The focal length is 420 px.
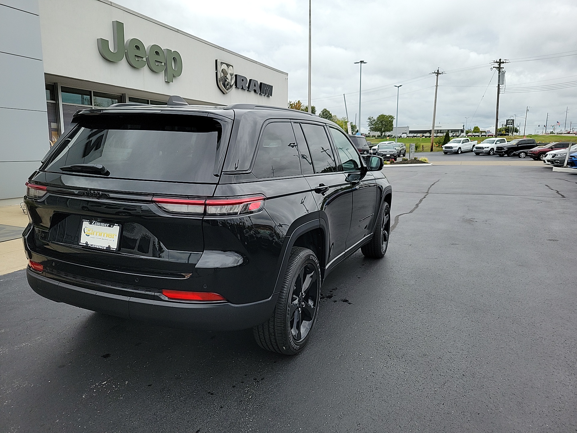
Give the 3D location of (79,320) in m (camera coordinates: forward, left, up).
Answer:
(3.73, 1.86, -0.93)

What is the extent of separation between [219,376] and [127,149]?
1629 millimetres

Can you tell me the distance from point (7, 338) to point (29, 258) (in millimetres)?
928

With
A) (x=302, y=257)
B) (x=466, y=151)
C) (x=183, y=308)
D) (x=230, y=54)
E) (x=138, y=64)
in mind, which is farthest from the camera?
(x=466, y=151)

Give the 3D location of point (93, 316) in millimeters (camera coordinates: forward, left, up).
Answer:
(3834, 1787, -915)

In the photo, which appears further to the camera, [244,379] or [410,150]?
[410,150]

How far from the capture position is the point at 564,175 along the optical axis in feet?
67.3

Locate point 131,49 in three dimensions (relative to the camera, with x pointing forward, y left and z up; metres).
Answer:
(14.36, 5.38, 5.71)

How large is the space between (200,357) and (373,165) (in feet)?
9.70

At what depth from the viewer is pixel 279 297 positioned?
2848 mm

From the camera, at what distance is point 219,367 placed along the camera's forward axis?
2.97 meters

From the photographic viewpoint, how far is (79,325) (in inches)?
143

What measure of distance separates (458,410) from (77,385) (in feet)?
7.90

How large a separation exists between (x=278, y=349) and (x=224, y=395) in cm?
51

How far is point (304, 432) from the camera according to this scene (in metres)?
2.32

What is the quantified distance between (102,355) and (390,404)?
2093mm

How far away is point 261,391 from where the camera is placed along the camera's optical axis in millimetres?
2709

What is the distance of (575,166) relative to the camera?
911 inches

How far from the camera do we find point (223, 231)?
2.43 m

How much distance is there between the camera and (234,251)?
2482 millimetres

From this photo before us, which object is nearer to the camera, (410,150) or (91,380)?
(91,380)

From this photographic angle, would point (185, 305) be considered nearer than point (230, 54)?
Yes

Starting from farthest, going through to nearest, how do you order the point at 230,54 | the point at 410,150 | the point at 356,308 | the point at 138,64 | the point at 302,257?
the point at 410,150, the point at 230,54, the point at 138,64, the point at 356,308, the point at 302,257
